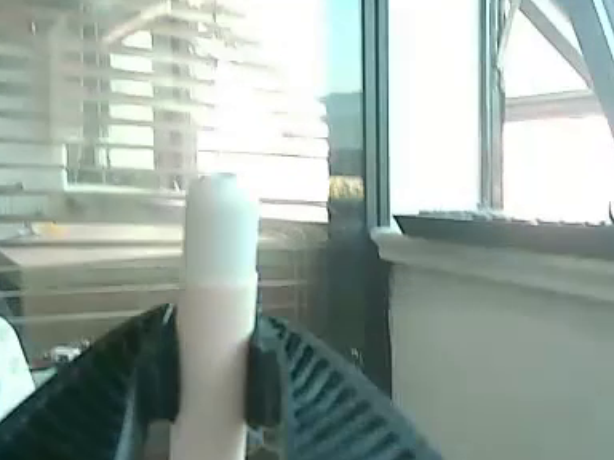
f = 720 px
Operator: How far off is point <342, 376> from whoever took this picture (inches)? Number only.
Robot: 4.3
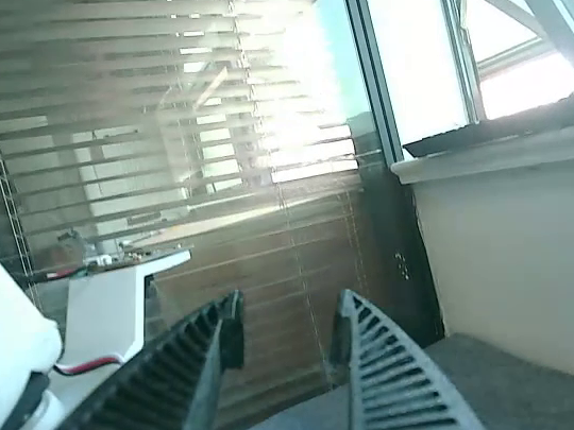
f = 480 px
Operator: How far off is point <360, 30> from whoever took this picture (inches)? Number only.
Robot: 27.6
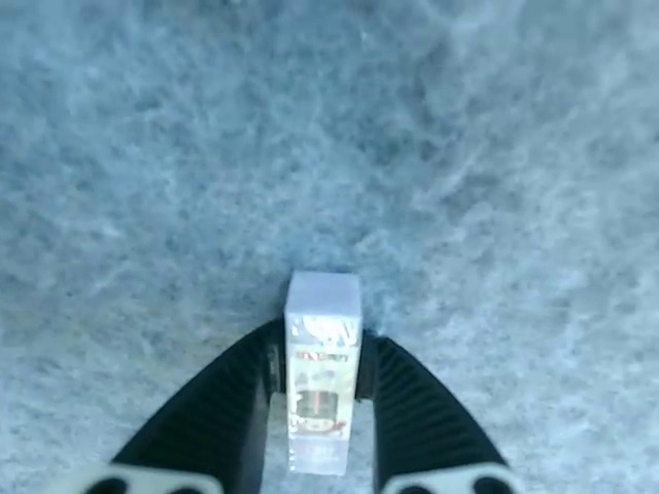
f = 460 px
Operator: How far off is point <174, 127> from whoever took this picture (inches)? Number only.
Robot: 3.5
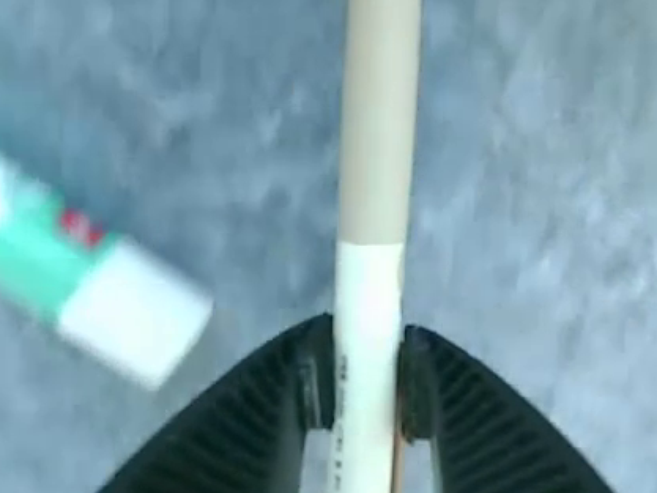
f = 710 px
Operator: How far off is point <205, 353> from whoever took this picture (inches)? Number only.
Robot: 5.8
